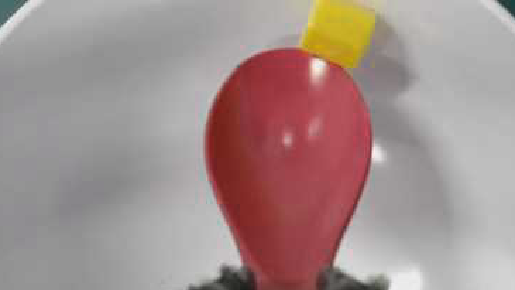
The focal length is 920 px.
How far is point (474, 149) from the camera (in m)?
0.246
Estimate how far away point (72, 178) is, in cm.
24.8
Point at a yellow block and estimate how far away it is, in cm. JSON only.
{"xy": [336, 26], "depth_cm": 23.2}
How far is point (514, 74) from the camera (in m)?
0.218
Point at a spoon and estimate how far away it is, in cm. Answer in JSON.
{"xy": [288, 187], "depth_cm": 17.9}
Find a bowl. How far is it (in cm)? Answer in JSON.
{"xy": [52, 178], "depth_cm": 24.3}
